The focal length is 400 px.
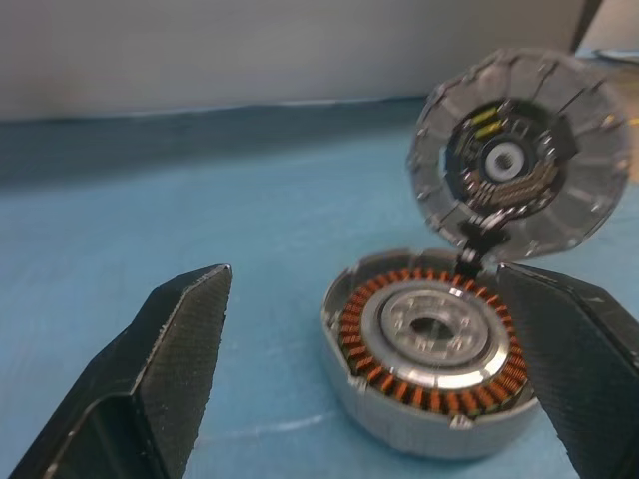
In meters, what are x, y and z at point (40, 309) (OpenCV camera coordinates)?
(-0.171, 0.042, 0.236)

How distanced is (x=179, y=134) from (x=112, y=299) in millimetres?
294

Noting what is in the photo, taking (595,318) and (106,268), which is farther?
(106,268)

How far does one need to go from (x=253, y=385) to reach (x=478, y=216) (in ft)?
0.441

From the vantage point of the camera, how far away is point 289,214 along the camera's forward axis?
12.81 inches

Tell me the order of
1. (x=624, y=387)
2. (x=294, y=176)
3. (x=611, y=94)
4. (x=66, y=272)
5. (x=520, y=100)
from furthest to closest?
1. (x=294, y=176)
2. (x=66, y=272)
3. (x=520, y=100)
4. (x=611, y=94)
5. (x=624, y=387)

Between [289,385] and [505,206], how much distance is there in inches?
5.14

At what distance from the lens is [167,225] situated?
1.032 ft

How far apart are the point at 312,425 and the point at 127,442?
0.125m

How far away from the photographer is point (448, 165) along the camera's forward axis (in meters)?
0.189

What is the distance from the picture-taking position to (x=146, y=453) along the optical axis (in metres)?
0.062

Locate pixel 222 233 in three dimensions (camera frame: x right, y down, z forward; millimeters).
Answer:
(-77, -7, 304)

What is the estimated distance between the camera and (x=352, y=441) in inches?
6.55

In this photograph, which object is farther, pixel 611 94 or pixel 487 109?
pixel 487 109

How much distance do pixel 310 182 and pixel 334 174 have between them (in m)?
0.029

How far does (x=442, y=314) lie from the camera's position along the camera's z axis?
0.182 metres

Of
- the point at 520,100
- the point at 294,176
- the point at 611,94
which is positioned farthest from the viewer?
the point at 294,176

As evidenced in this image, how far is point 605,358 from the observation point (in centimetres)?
6.5

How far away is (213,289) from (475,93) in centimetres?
14.3

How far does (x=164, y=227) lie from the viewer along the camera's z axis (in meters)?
0.312

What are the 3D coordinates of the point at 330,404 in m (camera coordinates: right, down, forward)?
(0.004, 0.075, 0.181)

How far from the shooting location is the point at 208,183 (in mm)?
374

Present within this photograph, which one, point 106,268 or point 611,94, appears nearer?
point 611,94
